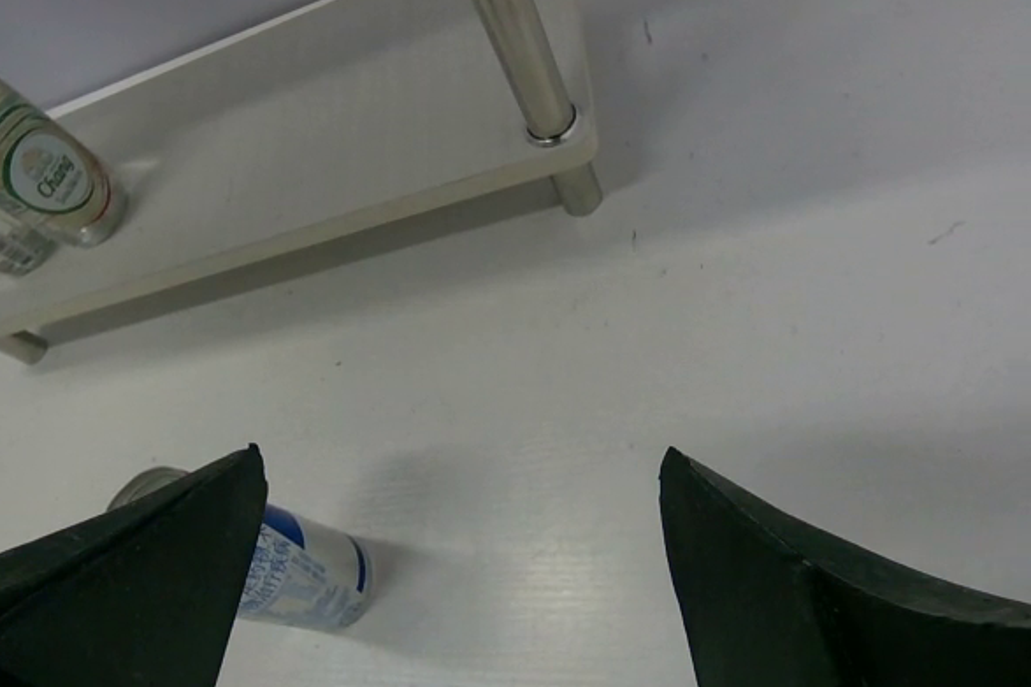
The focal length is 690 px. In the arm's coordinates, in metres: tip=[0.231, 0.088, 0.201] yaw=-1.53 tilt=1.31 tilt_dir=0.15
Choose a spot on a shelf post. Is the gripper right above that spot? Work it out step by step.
Shelf post: pixel (506, 9)
Going straight down, the gripper lands at: (640, 587)
Error right in the picture ≈ -0.009 m
Error up in the picture ≈ 0.220 m
Picture right, in the arm's axes = (cos(yaw), sin(yaw)) = (cos(-1.53), sin(-1.53)) = (0.041, -0.999)
Picture up, in the arm's axes = (-sin(yaw), cos(yaw)) = (0.999, 0.041)
Move = error right × picture right + error up × picture up = -0.009 × (0.041, -0.999) + 0.220 × (0.999, 0.041) = (0.219, 0.018) m
Target = tip + move = (0.231, 0.088) + (0.219, 0.018) = (0.450, 0.106) m
Length of the move = √(0.219² + 0.018²) = 0.220 m
Lined up (within 0.02 m)? 0.220 ≥ 0.02, so no
